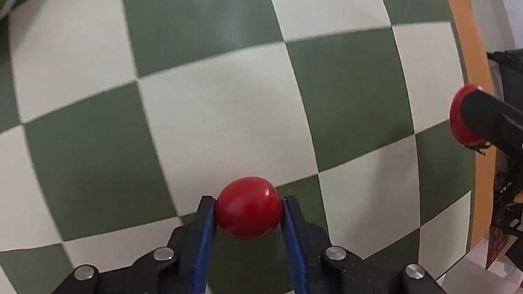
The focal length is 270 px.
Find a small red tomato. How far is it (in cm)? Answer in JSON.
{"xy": [249, 206], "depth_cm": 11.1}
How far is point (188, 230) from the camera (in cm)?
9.6
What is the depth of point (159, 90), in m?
0.13
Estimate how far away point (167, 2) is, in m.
0.12
